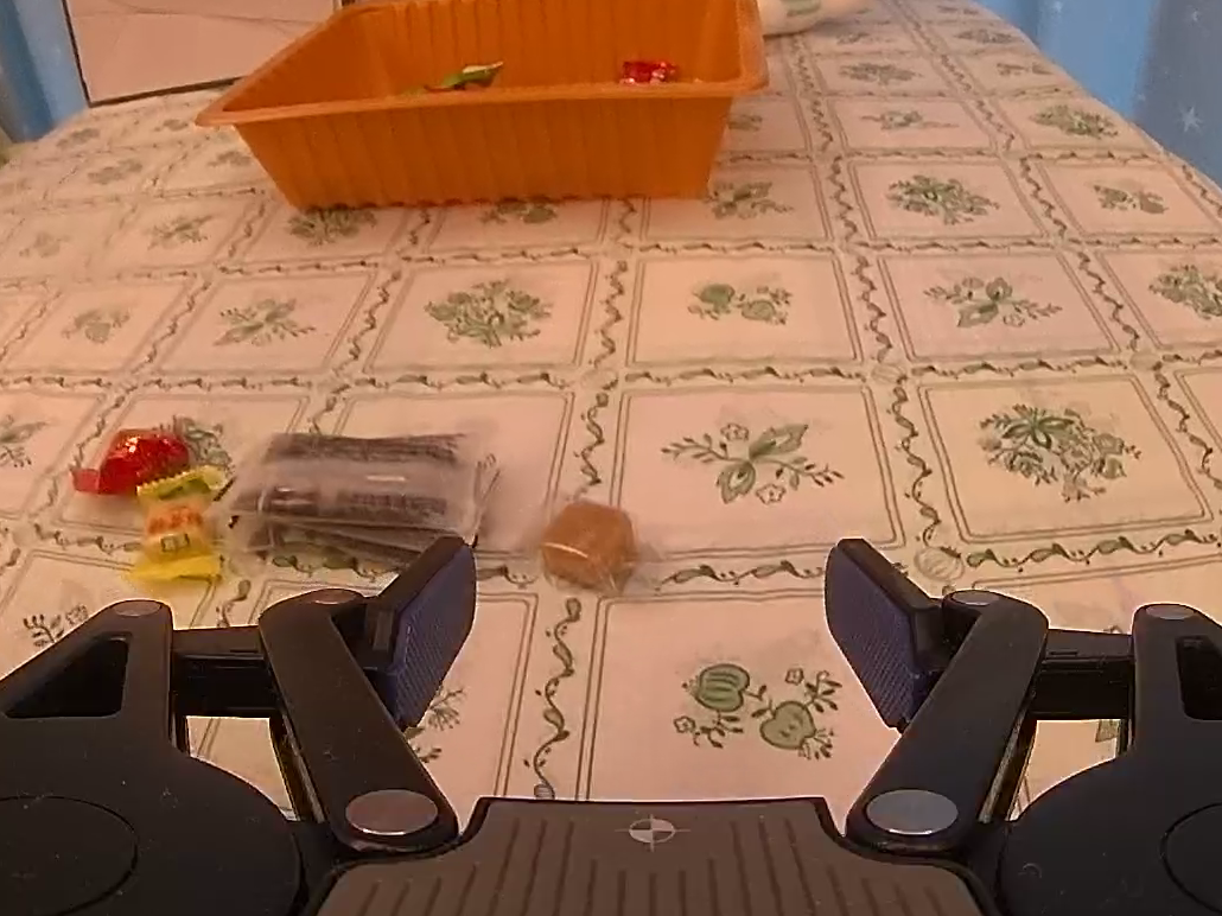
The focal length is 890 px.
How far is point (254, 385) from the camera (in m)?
0.33
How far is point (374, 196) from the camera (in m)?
0.43
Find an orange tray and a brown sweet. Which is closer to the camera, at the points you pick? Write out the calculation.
Orange tray: at (326, 120), depth ~ 39.1 cm
Brown sweet: at (590, 548), depth ~ 23.5 cm
Depths: 23.5 < 39.1
Closer to the camera: brown sweet
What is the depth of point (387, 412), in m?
0.31
